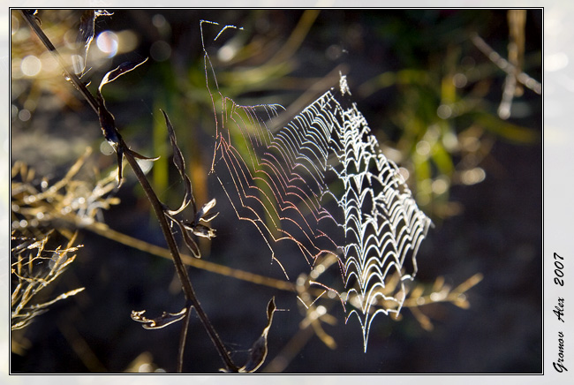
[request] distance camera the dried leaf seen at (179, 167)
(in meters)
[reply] 0.377 meters
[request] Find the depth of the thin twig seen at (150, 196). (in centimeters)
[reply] 40.0 centimeters
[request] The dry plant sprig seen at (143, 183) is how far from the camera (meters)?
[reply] 0.398 meters
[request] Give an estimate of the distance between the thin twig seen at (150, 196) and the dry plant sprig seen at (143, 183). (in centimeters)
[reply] 0.8 centimeters
